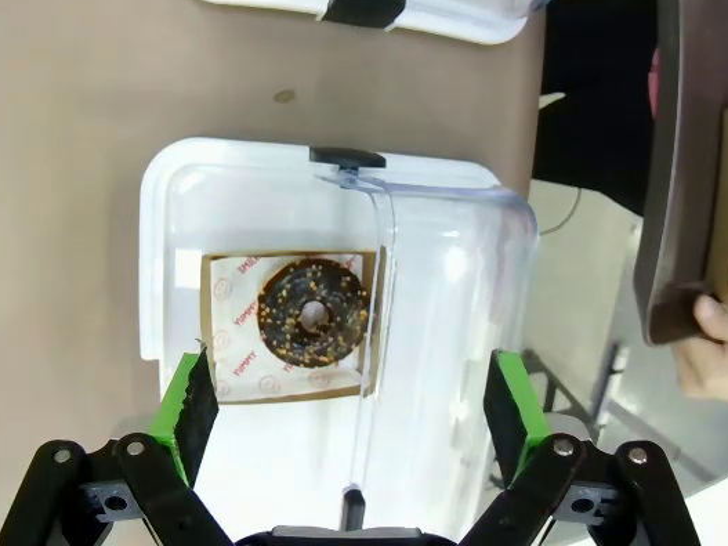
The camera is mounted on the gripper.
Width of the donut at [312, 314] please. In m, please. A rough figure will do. 0.09 m
